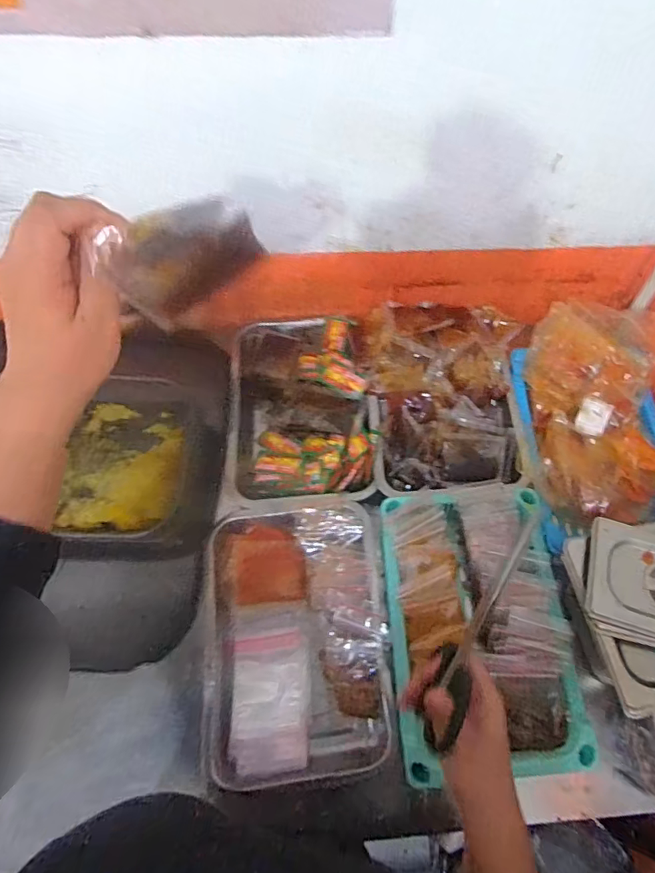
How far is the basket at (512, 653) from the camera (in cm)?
59.1
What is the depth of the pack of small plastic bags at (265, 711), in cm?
56.3
